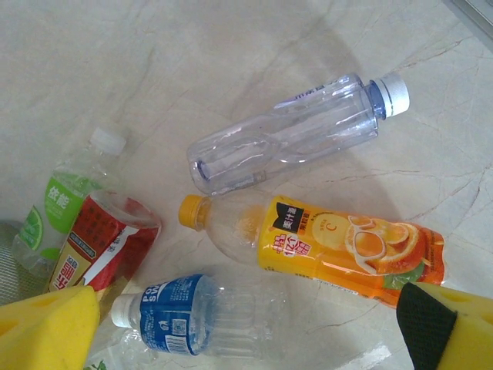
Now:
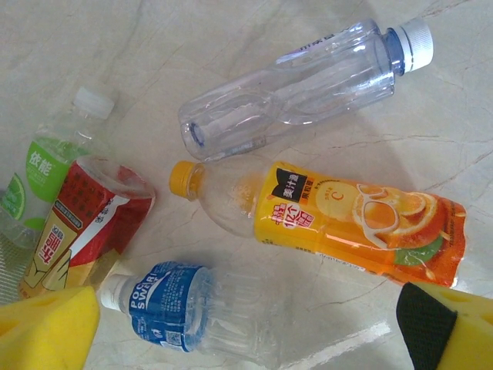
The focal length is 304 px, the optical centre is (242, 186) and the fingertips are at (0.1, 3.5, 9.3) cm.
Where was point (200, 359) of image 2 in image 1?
out of view
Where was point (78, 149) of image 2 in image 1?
[94, 184]
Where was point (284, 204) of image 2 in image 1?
[284, 235]
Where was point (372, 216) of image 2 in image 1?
[362, 245]
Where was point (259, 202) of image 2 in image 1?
[261, 233]
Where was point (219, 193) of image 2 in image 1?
[225, 224]
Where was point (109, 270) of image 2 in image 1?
[119, 295]
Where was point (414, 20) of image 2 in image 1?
[391, 74]
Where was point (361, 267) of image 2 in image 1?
[355, 291]
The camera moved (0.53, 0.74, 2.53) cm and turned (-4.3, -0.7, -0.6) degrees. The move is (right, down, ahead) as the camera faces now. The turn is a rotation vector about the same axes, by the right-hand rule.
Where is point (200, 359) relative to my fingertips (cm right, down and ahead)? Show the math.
In image 1: out of view, so can't triangulate
Depth by eye ≈ 28.3 cm
Right of the camera ≈ -4.0 cm
Down from the camera ≈ 16.3 cm
From the fingertips = (right, down, depth) - fingertips = (-4.0, 16.3, 28.3) - (0.1, 3.5, 9.3) = (-4.1, 12.8, 19.0) cm
Would the fingertips close on that exact spot? no
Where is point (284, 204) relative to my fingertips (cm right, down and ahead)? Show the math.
In image 1: (284, 235)
Lens distortion: small
With the camera's turn undone = (284, 235) rotated by (4.3, 0.7, 0.6) degrees = (287, 212)
Parallax in y = 212 - 204 = 8 px, too small to triangulate
Depth by eye ≈ 19.9 cm
Right of the camera = (x - centre x) × depth / focal length = (284 - 242) × 19.9 / 304 = 2.7 cm
Down from the camera = (y - centre y) × depth / focal length = (204 - 186) × 19.9 / 304 = 1.2 cm
From the fingertips = (right, down, depth) - fingertips = (2.7, 1.2, 19.9) - (0.1, 3.5, 9.3) = (2.6, -2.3, 10.6) cm
Would the fingertips close on that exact spot? no
